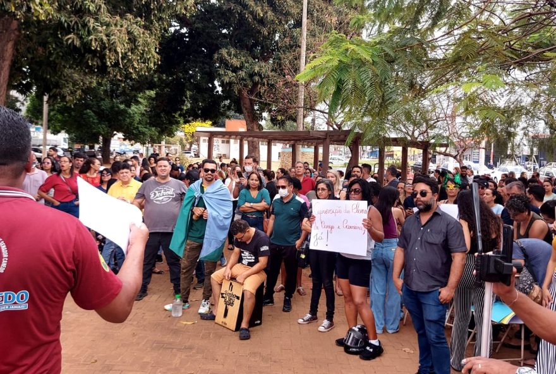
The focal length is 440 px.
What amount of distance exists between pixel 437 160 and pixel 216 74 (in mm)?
43055

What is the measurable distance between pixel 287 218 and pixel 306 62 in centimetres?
1253

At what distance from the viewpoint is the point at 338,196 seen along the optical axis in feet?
26.5

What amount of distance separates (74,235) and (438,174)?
39.6 feet

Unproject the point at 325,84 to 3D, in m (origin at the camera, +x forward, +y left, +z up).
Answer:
(4.60, -0.49, 1.07)

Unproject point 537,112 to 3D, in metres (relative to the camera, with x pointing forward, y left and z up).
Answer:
(5.84, -3.45, 0.99)

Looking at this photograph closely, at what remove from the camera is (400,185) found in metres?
8.84

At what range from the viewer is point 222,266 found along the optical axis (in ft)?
27.5

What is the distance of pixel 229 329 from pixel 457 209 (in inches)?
126

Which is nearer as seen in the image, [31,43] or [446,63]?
[446,63]

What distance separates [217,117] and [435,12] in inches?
646

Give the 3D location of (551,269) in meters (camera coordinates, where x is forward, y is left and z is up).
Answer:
(3.92, -2.44, -0.74)

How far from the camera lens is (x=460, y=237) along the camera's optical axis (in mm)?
3934

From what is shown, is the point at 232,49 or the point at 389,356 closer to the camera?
the point at 389,356

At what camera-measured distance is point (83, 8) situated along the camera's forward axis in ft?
35.7

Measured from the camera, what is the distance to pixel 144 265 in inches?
253

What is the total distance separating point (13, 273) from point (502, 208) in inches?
271

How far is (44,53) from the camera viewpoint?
40.2ft

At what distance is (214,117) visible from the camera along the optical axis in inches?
826

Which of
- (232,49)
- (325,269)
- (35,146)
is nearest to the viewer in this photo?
(325,269)

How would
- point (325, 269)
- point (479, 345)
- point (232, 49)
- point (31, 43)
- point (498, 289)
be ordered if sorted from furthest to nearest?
1. point (232, 49)
2. point (31, 43)
3. point (325, 269)
4. point (479, 345)
5. point (498, 289)

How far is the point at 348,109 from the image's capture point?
5016 mm

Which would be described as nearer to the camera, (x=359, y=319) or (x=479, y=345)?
(x=479, y=345)
